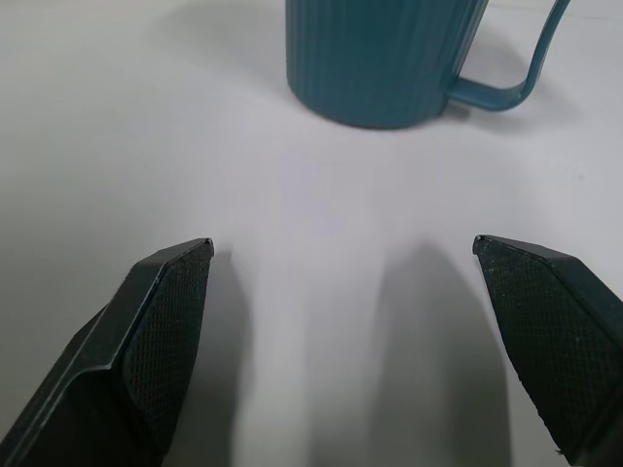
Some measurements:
Looking at this photo, what's the depth of pixel (383,357)? Answer in inches. Round it.
About 4 inches
Find the distance between pixel (534,283) and the camera. Answer in inches. Round it.
About 3 inches
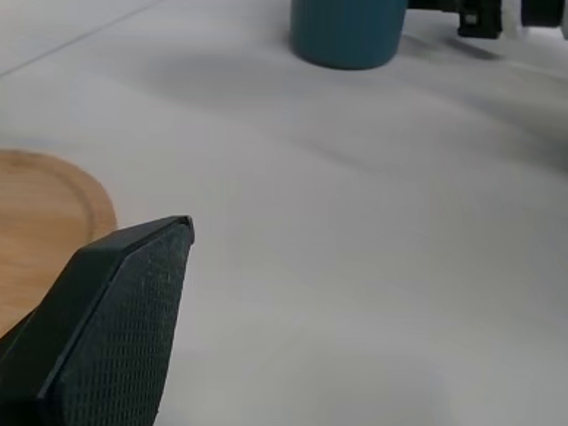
Looking at this photo, what's the depth of pixel (50,172)? Answer in inches. Round it.
About 10 inches
Find the distance between pixel (398,413) and the camera. Answer in inches. Round it.
About 7 inches
